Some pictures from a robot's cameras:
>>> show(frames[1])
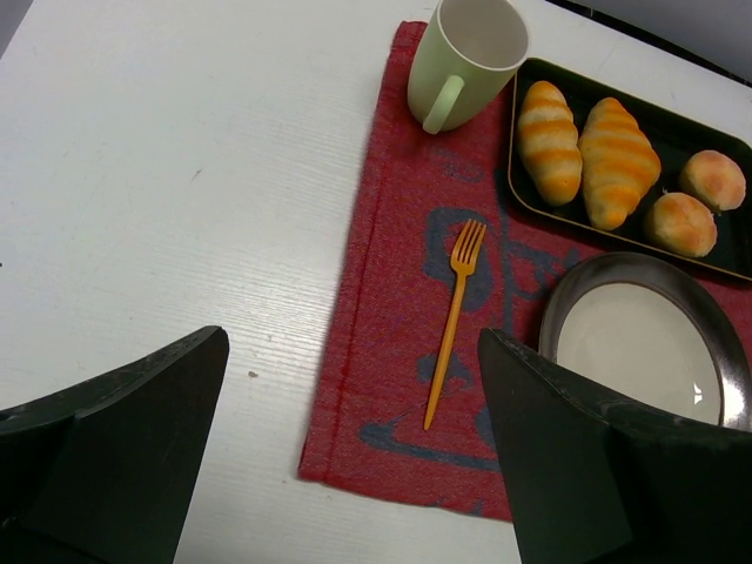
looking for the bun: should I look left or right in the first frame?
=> right
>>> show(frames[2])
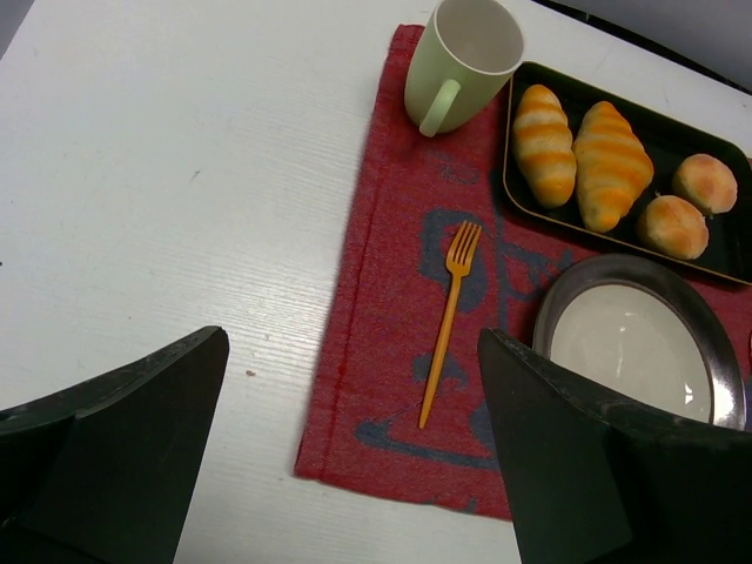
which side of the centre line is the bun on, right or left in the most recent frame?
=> right
